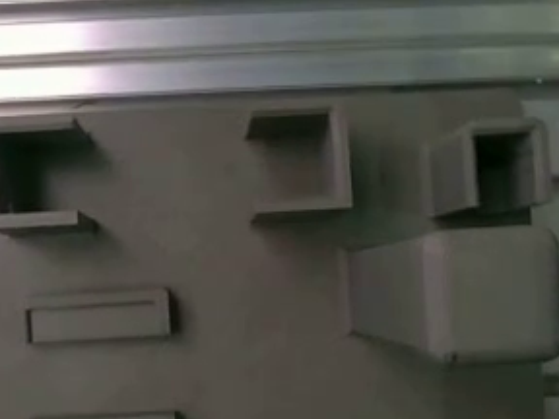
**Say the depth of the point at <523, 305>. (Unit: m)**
Its depth is about 0.165 metres.

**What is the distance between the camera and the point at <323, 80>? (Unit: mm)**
That's 315 millimetres.

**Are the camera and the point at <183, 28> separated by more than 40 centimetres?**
no

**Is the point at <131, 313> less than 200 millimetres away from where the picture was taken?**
no

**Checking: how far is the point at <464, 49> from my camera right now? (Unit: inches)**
Around 12.7 inches.

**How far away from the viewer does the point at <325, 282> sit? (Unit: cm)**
30.1 centimetres, roughly.

